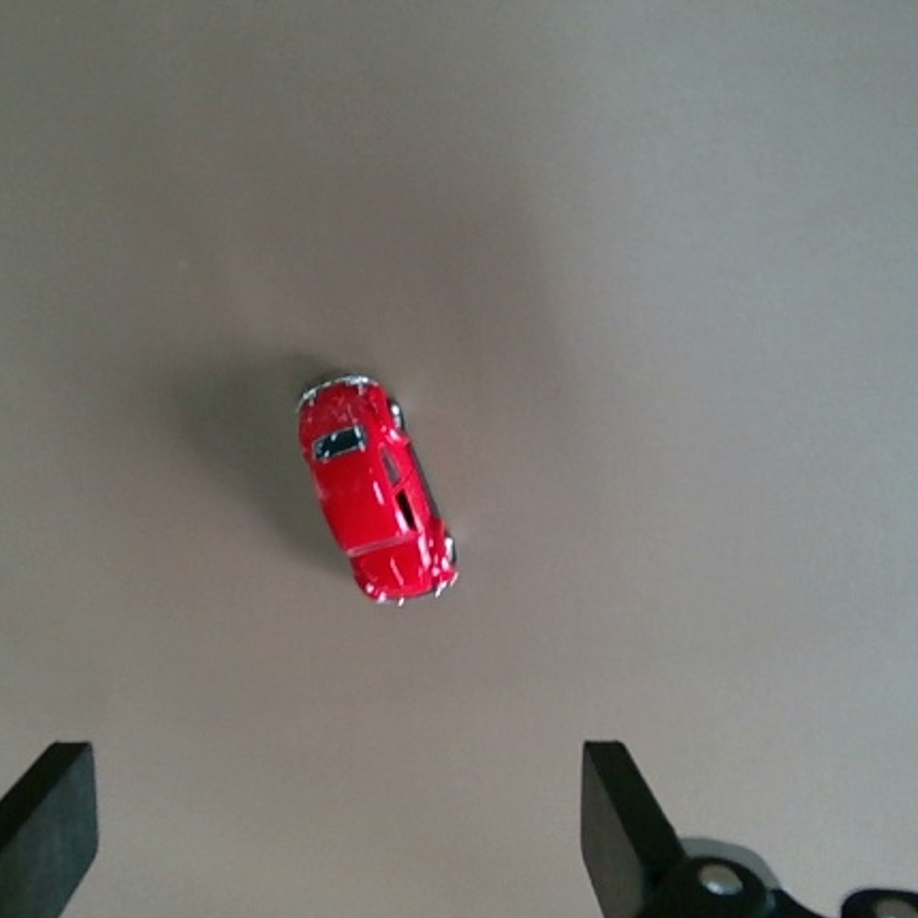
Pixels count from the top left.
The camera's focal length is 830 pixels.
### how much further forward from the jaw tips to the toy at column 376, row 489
Ignoring sideways offset, the toy at column 376, row 489 is ahead of the fingertips along the gripper's axis by 18.9 cm.

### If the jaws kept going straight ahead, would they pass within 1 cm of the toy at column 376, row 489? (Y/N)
N

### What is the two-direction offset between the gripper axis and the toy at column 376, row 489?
Aligning the claw with the toy at column 376, row 489 in the gripper's frame takes 0.3 cm to the right and 2.7 cm up.

